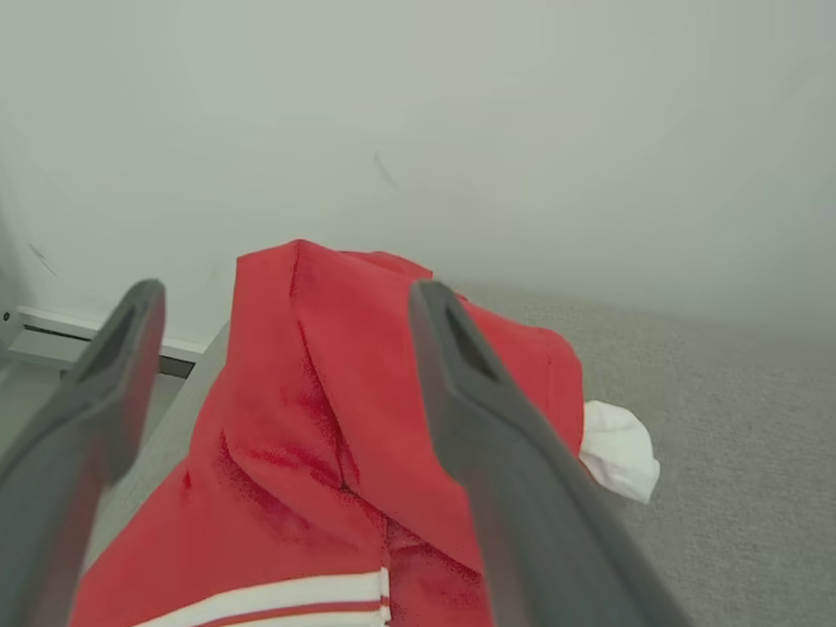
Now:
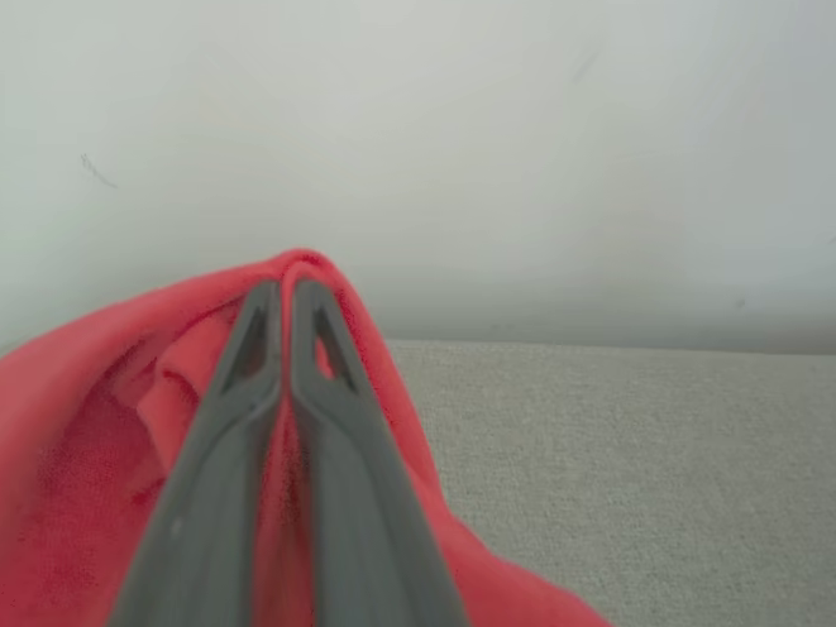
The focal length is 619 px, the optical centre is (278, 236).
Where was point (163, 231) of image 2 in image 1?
[418, 209]
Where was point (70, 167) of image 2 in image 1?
[356, 149]
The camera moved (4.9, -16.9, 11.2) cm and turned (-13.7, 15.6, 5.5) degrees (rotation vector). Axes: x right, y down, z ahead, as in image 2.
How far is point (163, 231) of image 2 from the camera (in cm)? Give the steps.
Same point in image 1: (418, 209)
Lens distortion: small
Without the rotation = (418, 209) rotated by (13.7, -15.6, -5.5) degrees = (238, 52)
Parallax in y = 52 − 231 = -179 px
Pixels from centre = 52 − 236 = -184 px
Depth = (focal length × move down − pixels from centre × move ahead) ÷ parallax = (619 × (-16.9) − (-184) × 11.2) ÷ (-179) = (-10461.1 − (-2060.8)) ÷ (-179) = -8400.3 ÷ (-179) = 46.9 cm
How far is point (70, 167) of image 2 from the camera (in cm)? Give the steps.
Same point in image 1: (356, 149)
Lens distortion: small
Without the rotation = (356, 149) rotated by (13.7, -15.6, -5.5) degrees = (168, -11)
Parallax in y = -11 − 167 = -178 px
Pixels from centre = -11 − 236 = -247 px
Depth = (focal length × move down − pixels from centre × move ahead) ÷ parallax = (619 × (-16.9) − (-247) × 11.2) ÷ (-178) = (-10461.1 − (-2766.4)) ÷ (-178) = -7694.7 ÷ (-178) = 43.2 cm
